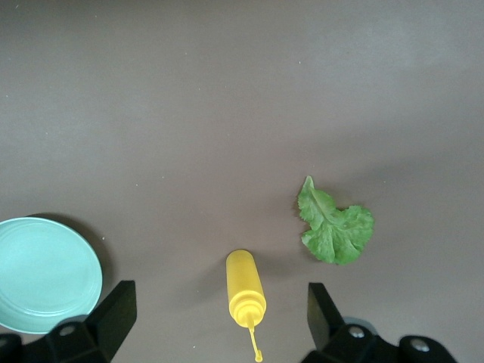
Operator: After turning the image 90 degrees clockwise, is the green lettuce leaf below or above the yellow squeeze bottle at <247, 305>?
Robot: below
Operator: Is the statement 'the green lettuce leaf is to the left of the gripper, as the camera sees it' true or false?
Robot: false
